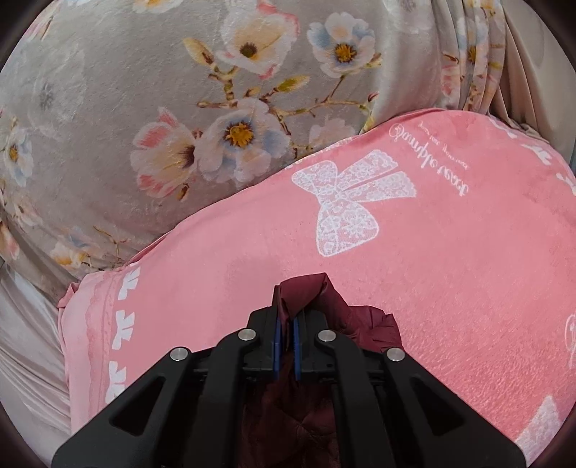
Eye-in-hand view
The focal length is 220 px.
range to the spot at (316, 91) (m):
0.405
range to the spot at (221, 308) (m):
0.352
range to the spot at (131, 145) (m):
0.342
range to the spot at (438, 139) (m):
0.399
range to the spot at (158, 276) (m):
0.468
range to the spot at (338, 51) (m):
0.338
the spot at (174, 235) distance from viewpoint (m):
0.531
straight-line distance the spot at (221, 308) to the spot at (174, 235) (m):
0.286
